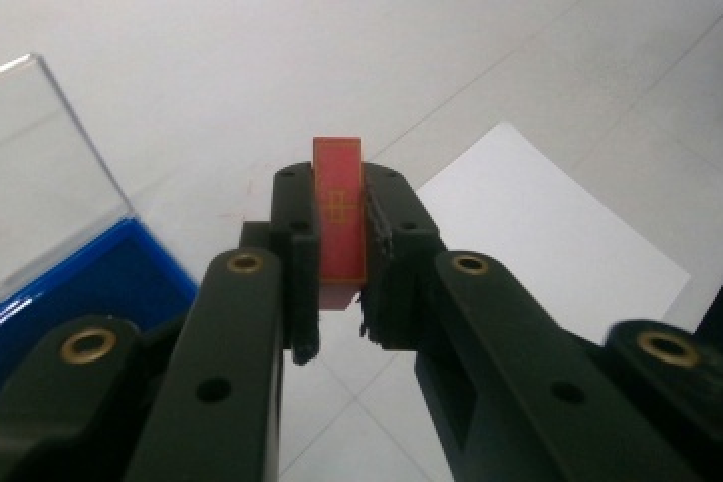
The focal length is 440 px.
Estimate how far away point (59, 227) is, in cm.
22.9
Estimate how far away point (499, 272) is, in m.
0.08
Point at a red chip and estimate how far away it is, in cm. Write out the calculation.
Position in the image: (340, 213)
Edge pixels: (336, 136), (343, 307)
Span in the image = √((343 − 336)² + (307 − 136)²) = 171 px
Physical span ≈ 4.3 cm
Depth = focal length × physical span / span in the image = 440 × 4.3 / 171 = 11.1 cm
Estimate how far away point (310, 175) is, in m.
0.11
